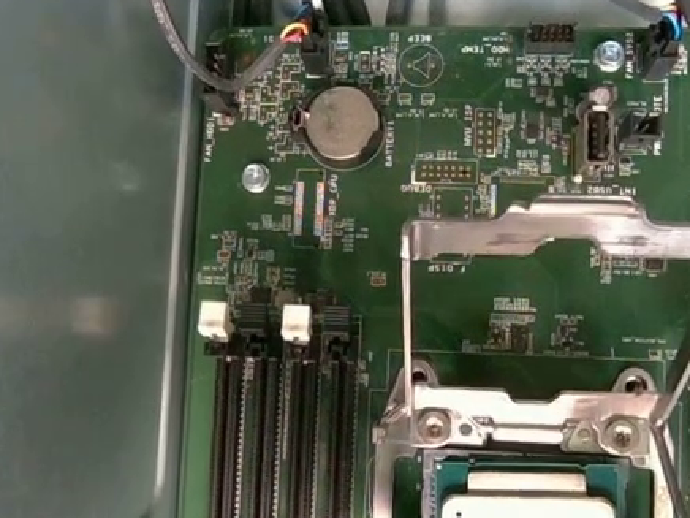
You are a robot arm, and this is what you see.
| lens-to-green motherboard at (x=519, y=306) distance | 0.160 m |
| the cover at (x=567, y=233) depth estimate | 0.109 m |
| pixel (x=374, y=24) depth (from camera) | 0.196 m |
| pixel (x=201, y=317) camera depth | 0.154 m |
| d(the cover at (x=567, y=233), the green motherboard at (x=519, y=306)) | 0.054 m |
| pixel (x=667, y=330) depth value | 0.154 m |
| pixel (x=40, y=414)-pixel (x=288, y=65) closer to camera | Pixel (x=40, y=414) |
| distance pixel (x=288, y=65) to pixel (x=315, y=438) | 0.101 m |
